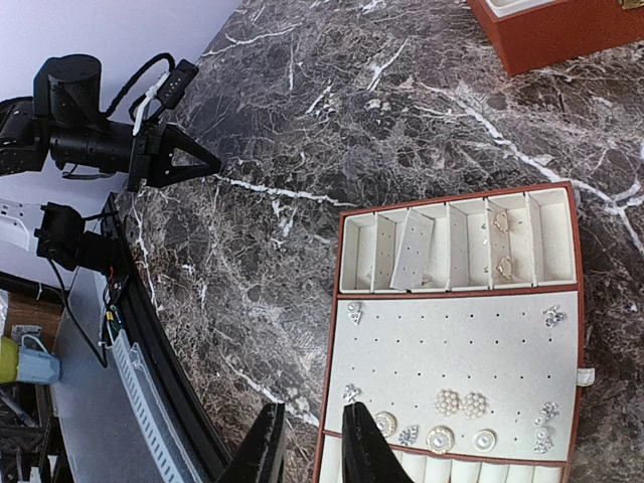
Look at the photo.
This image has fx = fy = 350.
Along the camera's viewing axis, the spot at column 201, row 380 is 317 mm out.
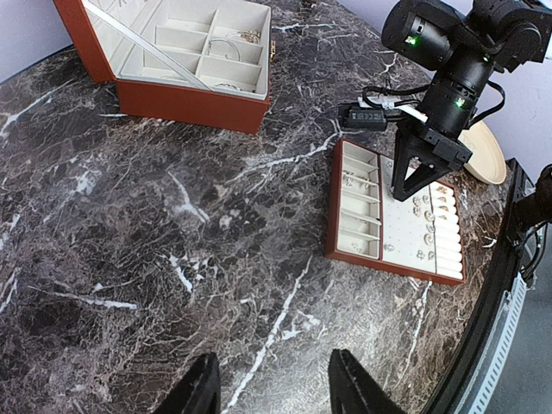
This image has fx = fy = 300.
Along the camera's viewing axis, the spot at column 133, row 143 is 308 mm out.
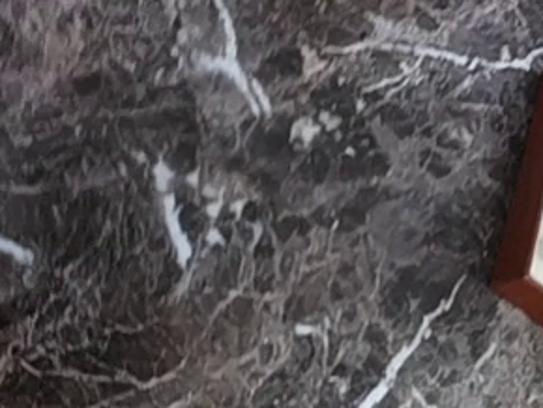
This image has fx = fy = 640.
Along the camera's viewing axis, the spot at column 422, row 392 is 255 mm out.
